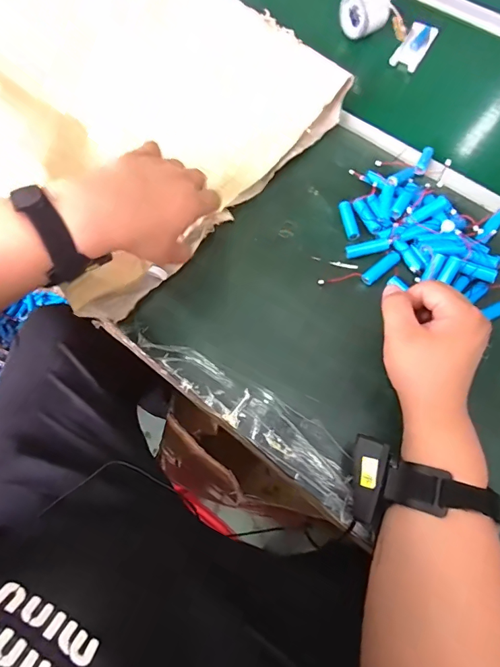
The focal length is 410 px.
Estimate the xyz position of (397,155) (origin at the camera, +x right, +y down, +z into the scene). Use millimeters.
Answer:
(192, -232, 536)

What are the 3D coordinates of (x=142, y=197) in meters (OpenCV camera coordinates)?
(-0.088, -0.111, 0.336)

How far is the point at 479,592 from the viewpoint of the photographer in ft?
0.983

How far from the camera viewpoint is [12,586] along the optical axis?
0.771 feet

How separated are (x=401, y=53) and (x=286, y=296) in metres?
0.454

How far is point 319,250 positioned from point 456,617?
370 millimetres

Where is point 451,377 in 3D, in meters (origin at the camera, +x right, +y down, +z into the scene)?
(0.167, 0.036, 0.340)

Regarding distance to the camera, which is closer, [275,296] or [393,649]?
[393,649]

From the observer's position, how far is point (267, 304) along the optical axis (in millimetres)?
477

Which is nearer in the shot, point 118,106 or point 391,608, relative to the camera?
point 391,608

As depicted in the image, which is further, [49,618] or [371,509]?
[371,509]

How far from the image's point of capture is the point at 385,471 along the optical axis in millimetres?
350

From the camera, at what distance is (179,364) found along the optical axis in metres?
0.443

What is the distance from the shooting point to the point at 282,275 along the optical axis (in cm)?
48.7

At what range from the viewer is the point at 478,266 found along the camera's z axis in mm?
453

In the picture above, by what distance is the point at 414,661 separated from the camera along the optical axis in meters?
0.298

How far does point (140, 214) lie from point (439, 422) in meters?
0.297

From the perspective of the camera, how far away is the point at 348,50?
0.686 meters

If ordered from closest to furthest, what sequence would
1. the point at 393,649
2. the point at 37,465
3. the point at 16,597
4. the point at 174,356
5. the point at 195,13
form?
the point at 16,597 → the point at 393,649 → the point at 174,356 → the point at 37,465 → the point at 195,13

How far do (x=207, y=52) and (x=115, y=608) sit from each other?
77.2 centimetres

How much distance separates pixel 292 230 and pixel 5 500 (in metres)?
0.474

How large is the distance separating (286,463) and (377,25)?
65.3 centimetres

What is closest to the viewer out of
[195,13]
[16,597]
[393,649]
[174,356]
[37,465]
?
[16,597]
